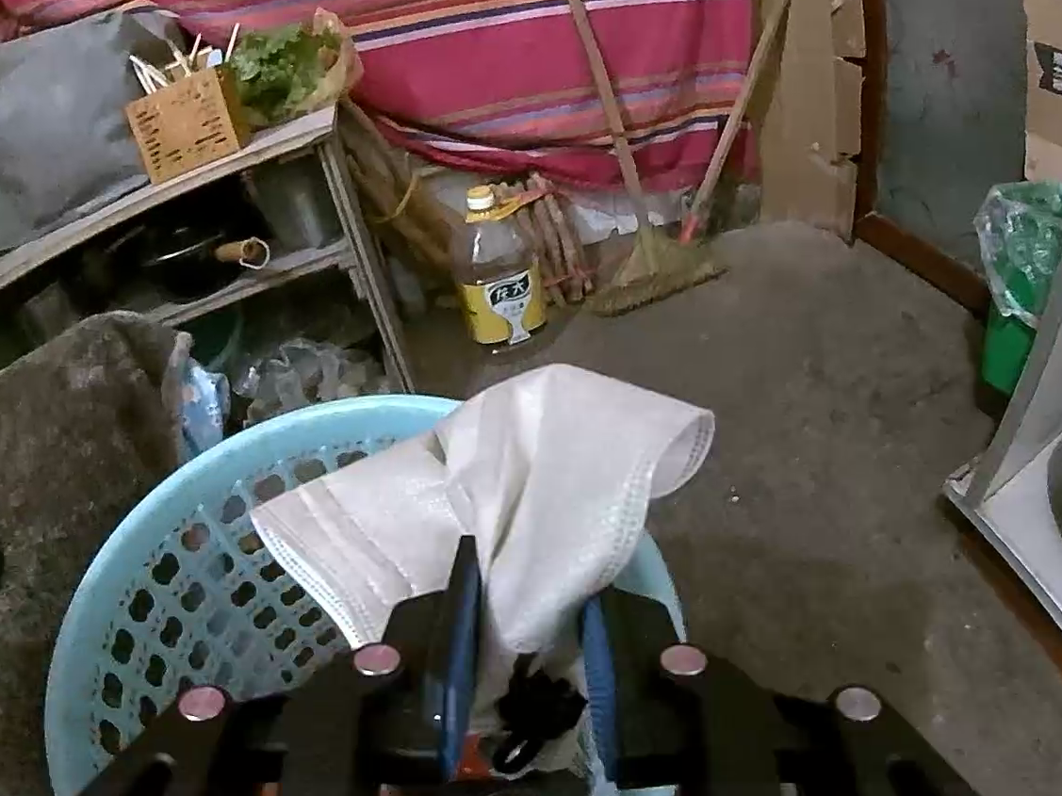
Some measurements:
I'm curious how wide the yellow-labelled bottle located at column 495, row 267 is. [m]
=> 0.150 m
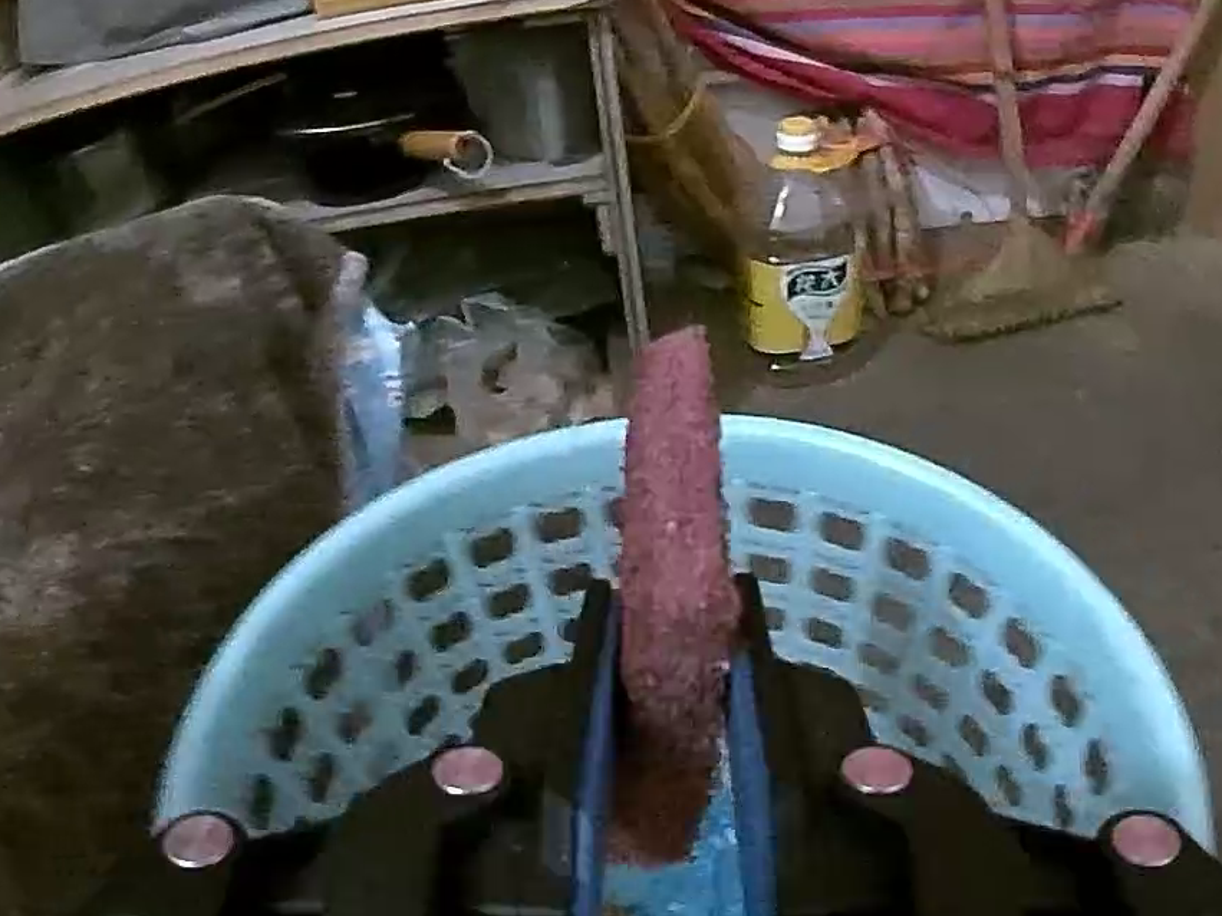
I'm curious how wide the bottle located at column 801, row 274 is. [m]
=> 0.138 m
